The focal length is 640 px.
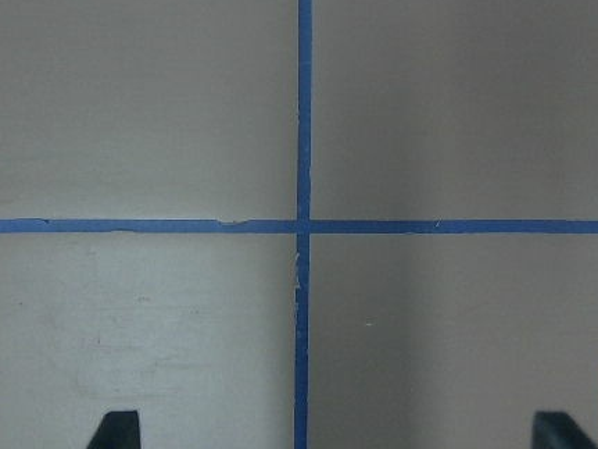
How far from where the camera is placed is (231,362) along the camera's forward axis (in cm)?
48.9

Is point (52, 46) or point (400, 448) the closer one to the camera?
point (52, 46)

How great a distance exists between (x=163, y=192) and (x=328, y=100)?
14.1 centimetres

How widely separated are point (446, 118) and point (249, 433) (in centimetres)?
28.0

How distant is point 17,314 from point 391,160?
302mm

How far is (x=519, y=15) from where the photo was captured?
48.1cm

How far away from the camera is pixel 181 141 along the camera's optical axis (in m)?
0.47

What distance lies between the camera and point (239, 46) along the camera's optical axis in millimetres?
469

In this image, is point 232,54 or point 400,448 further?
point 400,448

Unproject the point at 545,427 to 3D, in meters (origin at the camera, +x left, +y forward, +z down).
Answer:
(-0.053, 0.141, 0.043)

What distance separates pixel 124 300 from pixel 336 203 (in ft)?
0.57

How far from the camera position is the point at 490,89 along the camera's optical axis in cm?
48.4

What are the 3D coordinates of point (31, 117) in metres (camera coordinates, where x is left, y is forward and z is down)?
(0.196, 0.464, -0.078)

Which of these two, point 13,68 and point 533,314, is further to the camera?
point 533,314

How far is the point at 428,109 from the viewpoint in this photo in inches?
18.98

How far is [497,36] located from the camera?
1.578 feet

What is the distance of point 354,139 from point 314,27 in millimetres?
88

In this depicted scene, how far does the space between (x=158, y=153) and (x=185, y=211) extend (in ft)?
0.15

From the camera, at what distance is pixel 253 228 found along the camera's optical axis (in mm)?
482

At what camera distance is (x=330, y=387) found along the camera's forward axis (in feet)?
1.62

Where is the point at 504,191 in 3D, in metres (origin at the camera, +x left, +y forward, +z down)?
(-0.155, 0.491, -0.025)
